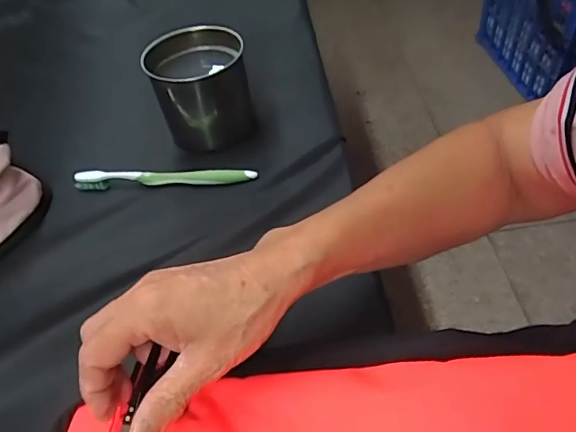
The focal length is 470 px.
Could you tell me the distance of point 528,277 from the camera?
48.11 inches

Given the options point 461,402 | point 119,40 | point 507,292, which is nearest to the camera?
point 461,402

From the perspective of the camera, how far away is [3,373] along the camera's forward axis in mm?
363

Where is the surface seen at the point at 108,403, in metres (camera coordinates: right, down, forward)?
(-0.103, 0.108, 0.268)

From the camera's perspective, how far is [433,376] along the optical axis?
0.939ft

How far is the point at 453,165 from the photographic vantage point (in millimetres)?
344

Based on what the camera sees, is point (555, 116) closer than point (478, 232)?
Yes

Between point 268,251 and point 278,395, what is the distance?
90 millimetres

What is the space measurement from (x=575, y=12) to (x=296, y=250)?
1585 mm

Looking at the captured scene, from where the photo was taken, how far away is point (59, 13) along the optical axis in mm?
846

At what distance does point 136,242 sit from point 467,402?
1.046 ft

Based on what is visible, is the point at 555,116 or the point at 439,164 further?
the point at 439,164

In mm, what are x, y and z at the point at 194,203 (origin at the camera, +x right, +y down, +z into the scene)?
(-93, -12, 466)

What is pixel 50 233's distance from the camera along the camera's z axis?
46.8cm

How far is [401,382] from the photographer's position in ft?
0.931

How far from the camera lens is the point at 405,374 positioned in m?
0.290

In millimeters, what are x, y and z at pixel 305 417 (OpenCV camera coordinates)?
(11, 122, 279)

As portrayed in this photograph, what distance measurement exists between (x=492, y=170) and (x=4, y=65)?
2.308ft

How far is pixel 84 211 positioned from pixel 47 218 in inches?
1.39

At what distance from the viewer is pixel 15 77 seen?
0.712 meters

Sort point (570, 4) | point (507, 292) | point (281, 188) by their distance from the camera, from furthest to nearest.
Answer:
1. point (570, 4)
2. point (507, 292)
3. point (281, 188)

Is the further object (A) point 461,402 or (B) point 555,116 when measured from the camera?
(B) point 555,116

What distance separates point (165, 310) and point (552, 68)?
67.90 inches
